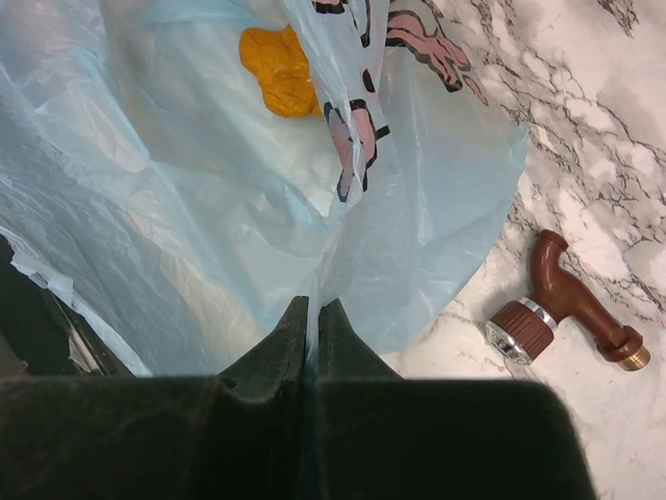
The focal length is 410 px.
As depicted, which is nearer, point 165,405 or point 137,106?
point 165,405

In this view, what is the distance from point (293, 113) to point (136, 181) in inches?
5.21

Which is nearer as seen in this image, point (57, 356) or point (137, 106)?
point (137, 106)

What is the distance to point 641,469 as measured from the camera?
11.68 inches

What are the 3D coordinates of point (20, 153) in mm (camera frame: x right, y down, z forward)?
(-242, -75, 309)

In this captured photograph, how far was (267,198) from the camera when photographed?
1.015 feet

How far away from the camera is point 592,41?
27.2 cm

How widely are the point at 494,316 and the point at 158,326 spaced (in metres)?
0.26

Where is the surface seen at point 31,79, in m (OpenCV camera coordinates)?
(-0.230, -0.130, 0.306)

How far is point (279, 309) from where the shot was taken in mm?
318

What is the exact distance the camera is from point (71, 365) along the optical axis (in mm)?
344

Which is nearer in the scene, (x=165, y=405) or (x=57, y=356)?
(x=165, y=405)

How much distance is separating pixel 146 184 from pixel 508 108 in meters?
0.27

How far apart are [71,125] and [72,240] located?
87mm

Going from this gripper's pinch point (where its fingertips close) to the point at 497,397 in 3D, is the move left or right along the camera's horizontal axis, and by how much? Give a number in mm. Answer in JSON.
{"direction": "right", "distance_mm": 19}

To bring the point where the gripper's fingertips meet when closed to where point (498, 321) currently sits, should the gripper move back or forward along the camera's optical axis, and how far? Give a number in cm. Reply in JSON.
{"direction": "forward", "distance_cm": 12.5}

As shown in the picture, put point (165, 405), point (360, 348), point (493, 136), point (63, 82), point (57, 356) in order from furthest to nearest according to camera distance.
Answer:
point (57, 356), point (63, 82), point (493, 136), point (360, 348), point (165, 405)

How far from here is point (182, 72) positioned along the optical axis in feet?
1.02

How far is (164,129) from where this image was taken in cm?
31.1

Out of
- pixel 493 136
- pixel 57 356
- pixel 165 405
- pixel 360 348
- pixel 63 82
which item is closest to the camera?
pixel 165 405

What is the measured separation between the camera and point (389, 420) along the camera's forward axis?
32 mm

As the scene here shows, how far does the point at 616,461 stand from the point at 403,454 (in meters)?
0.36

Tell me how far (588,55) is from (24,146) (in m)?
0.42

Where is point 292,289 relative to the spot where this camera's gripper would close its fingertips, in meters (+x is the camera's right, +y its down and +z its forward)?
(-0.027, 0.009, 0.166)

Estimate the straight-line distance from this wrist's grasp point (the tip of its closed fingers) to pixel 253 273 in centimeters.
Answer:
17.7

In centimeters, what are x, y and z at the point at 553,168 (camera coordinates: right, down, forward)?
(15.2, -5.9, 28.3)

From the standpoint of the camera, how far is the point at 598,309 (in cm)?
27.1
